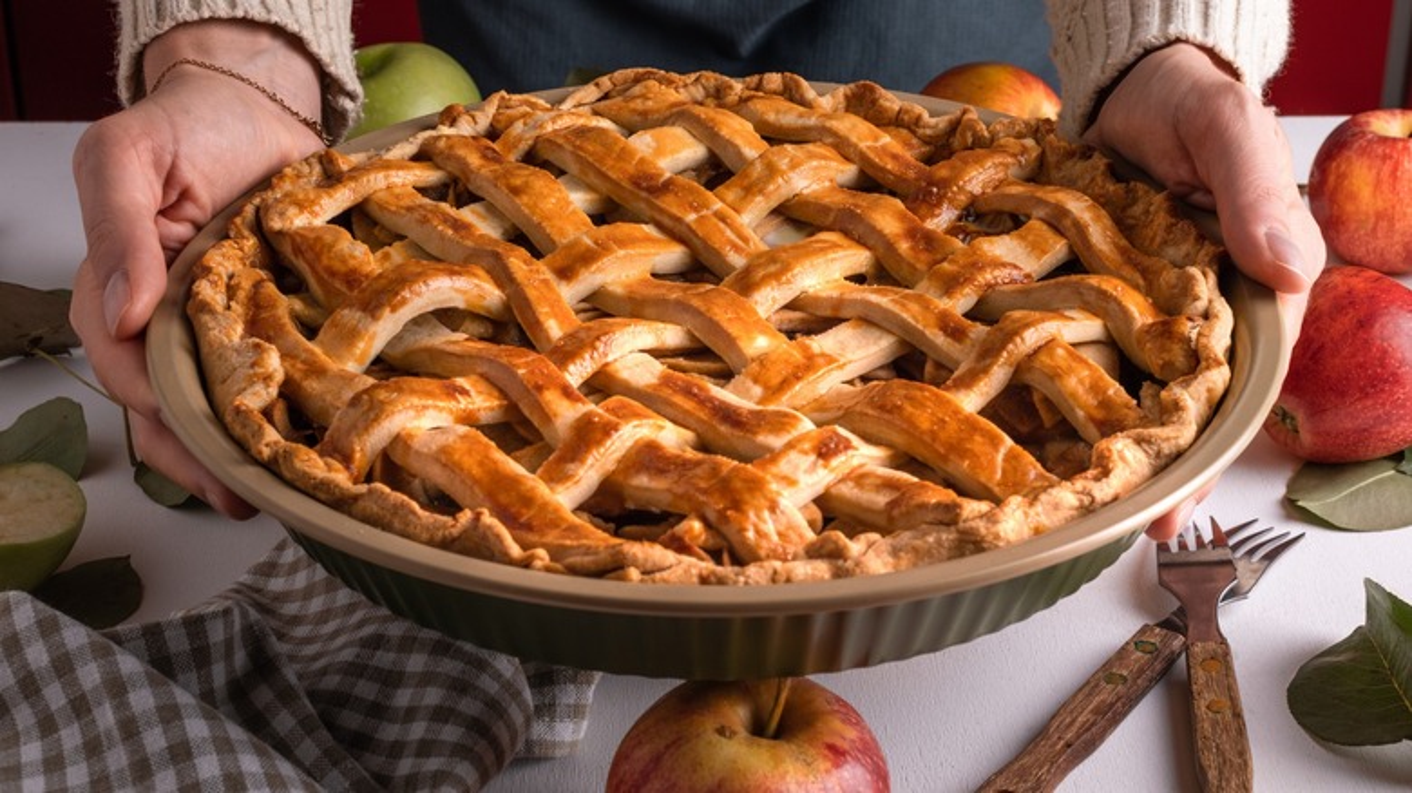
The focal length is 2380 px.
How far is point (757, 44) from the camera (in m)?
1.069
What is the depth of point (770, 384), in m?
0.683
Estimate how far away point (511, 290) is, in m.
0.717
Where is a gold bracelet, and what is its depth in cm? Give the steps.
Pixel: (252, 84)
Edges: (169, 64), (332, 140)
Apparent size = √((332 − 169)² + (140 − 64)²) = 180 px
Actual size ≈ 6.5 cm
Distance from the camera = focal length × actual size ÷ apparent size = 2380 × 6.5 ÷ 180 = 85.9 cm
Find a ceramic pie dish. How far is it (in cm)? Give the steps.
Pixel: (692, 607)
Edges: (203, 462), (1208, 480)
Apparent size = √((1208 − 203)² + (480 − 462)²) = 1005 px
Actual size ≈ 26.3 cm
Distance from the camera = focal length × actual size ÷ apparent size = 2380 × 26.3 ÷ 1005 = 62.3 cm
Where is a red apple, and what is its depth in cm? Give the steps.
Pixel: (996, 89)
Edges: (933, 78), (1058, 100)
Apparent size = √((1058 − 933)² + (100 − 78)²) = 127 px
Actual size ≈ 5.2 cm
Distance from the camera = focal length × actual size ÷ apparent size = 2380 × 5.2 ÷ 127 = 97.4 cm
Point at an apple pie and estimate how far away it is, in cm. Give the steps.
Pixel: (715, 330)
Edges: (194, 323), (1230, 330)
Apparent size = √((1230 − 194)² + (330 − 323)²) = 1036 px
Actual size ≈ 30.7 cm
Distance from the camera = focal length × actual size ÷ apparent size = 2380 × 30.7 ÷ 1036 = 70.5 cm
